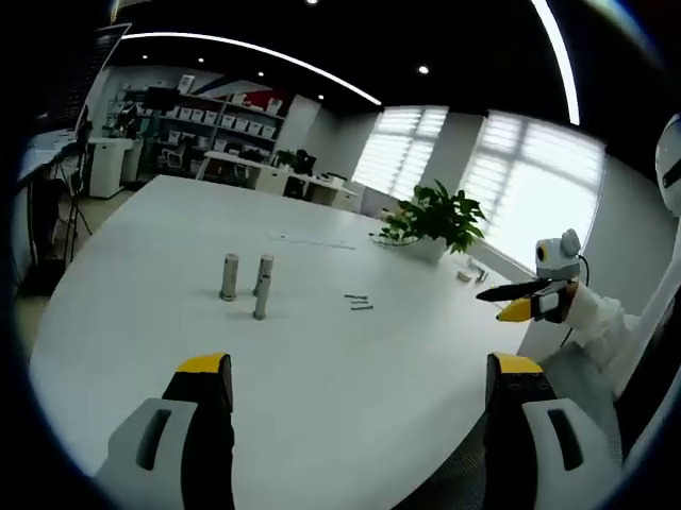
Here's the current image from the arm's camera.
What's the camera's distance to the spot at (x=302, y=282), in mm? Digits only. 414
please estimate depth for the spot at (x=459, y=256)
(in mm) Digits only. 1582
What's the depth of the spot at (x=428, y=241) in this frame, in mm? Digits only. 935
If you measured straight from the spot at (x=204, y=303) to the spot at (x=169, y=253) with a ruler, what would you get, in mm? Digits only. 151
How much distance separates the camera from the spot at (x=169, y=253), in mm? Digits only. 297
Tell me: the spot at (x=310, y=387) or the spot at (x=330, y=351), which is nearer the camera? spot at (x=310, y=387)
